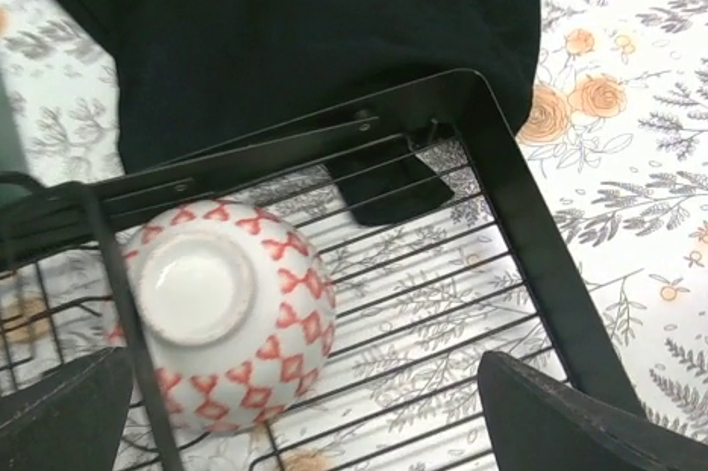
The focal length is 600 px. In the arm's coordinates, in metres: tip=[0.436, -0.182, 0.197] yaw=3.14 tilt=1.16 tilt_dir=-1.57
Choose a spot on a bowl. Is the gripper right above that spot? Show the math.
Bowl: pixel (232, 286)
Going straight down, the gripper lands at: (312, 417)
Error right in the image ≈ -0.033 m
Error up in the image ≈ 0.048 m
Image right, in the arm's axes = (cos(yaw), sin(yaw)) = (cos(3.14), sin(3.14)) = (-1.000, 0.002)
Image up, in the arm's axes = (-sin(yaw), cos(yaw)) = (-0.002, -1.000)
Move = error right × image right + error up × image up = -0.033 × (-1.000, 0.002) + 0.048 × (-0.002, -1.000) = (0.033, -0.048) m
Goal = tip + move = (0.436, -0.182) + (0.033, -0.048) = (0.469, -0.230) m
Distance to move = √(0.033² + (-0.048)²) = 0.058 m
Lined up (within 0.02 m)? 0.058 ≥ 0.02, so no
